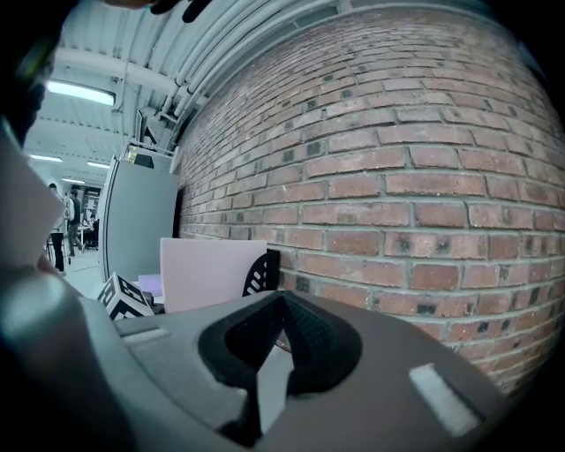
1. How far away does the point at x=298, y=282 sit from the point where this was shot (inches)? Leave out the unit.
12.6
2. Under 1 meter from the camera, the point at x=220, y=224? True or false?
True.
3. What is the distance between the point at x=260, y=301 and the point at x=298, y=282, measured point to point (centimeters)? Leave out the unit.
25.3
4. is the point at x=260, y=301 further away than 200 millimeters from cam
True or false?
False.
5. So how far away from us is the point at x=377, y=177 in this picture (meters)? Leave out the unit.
0.235
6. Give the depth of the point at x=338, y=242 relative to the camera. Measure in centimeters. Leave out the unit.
27.6
